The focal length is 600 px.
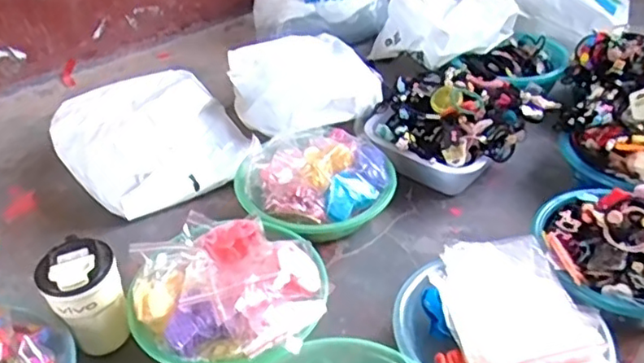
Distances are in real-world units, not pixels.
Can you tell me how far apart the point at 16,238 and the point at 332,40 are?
0.695 meters

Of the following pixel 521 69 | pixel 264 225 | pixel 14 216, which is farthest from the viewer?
pixel 521 69

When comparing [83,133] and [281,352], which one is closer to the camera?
[281,352]

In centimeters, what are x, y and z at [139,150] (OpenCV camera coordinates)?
(-30.5, -5.2, 100.5)

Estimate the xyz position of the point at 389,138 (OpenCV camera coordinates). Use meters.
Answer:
(0.110, -0.070, 0.986)

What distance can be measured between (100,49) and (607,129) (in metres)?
1.083

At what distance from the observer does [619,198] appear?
2.476 ft

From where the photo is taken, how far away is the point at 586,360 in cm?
61.7

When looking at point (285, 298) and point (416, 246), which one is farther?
point (416, 246)

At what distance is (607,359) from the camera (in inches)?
25.29

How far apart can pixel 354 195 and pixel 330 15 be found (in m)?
0.660

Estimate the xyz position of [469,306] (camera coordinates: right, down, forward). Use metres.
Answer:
(0.175, 0.148, 0.712)

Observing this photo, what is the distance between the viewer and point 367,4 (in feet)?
4.654

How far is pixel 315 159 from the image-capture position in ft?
2.891

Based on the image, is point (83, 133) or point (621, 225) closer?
point (621, 225)

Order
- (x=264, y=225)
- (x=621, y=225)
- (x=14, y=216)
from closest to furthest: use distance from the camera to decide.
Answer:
1. (x=621, y=225)
2. (x=264, y=225)
3. (x=14, y=216)

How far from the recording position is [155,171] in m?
0.980

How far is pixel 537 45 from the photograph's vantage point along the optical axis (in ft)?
4.102

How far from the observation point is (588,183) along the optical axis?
91.7 centimetres

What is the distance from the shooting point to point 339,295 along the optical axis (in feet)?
2.727

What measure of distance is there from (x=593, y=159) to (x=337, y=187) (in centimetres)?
39.7

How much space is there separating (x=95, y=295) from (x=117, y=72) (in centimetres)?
85.8

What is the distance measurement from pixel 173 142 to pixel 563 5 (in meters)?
0.866
